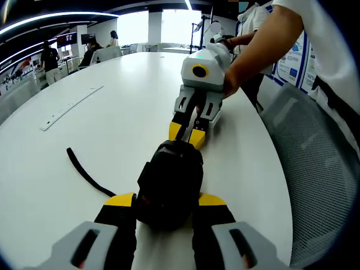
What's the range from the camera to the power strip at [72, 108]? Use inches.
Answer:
11.8 inches.
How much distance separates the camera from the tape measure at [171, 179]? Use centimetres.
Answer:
9.3 centimetres.
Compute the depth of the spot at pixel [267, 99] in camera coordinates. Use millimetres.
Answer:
1830 millimetres.
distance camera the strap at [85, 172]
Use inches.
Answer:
6.2 inches.
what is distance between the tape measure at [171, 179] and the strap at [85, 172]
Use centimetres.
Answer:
15.7 centimetres.
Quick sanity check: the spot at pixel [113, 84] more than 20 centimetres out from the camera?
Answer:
Yes.
